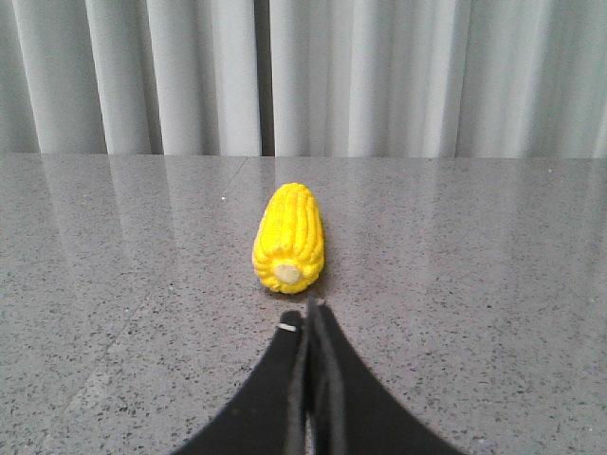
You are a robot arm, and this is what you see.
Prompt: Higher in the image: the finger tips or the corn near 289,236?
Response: the corn near 289,236

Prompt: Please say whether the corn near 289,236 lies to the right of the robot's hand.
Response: no

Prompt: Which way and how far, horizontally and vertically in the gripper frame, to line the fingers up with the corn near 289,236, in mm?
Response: left 12 millimetres / down 53 millimetres

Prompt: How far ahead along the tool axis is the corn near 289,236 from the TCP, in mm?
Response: 195 millimetres

